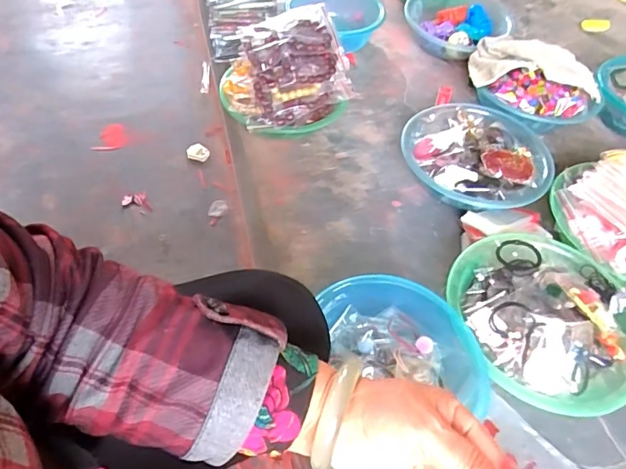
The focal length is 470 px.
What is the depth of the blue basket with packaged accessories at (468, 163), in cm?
81.9
